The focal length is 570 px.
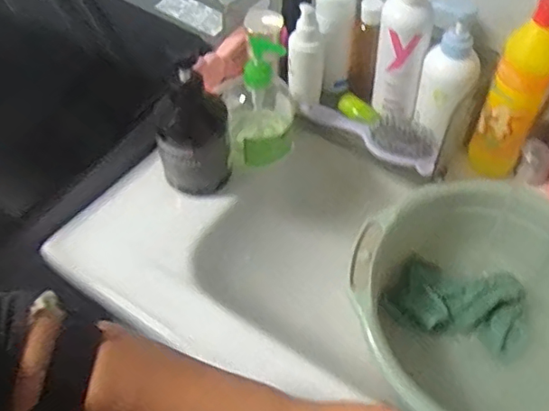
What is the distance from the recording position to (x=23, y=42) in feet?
4.237

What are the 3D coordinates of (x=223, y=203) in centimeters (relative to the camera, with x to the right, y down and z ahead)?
(-5.5, -0.4, 67.6)

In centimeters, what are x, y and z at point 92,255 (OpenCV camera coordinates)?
(-18.8, 5.2, 65.2)

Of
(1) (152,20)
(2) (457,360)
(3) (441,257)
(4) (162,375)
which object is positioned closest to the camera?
(4) (162,375)

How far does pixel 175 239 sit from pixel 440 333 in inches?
12.37

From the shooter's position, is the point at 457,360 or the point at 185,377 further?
the point at 457,360

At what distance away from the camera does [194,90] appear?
0.591 m

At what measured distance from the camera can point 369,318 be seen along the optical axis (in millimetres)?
563

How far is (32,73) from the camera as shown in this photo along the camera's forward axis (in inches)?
53.20

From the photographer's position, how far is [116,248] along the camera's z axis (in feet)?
2.151

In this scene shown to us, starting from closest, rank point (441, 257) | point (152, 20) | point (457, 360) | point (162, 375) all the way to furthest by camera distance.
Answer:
1. point (162, 375)
2. point (457, 360)
3. point (441, 257)
4. point (152, 20)

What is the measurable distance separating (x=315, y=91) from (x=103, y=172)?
263mm

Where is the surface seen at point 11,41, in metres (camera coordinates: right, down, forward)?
(-0.538, -0.345, 1.278)

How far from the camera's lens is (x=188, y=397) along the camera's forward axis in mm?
373

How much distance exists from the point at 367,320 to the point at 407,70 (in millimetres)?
300

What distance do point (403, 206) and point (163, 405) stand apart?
13.87 inches

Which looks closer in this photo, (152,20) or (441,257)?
(441,257)

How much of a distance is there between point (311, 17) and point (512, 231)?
355 mm

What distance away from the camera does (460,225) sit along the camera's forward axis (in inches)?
26.45

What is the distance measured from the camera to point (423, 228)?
2.167 feet

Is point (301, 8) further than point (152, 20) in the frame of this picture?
No

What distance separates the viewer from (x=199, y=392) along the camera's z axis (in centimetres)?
37.9

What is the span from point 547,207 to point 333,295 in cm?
29.2
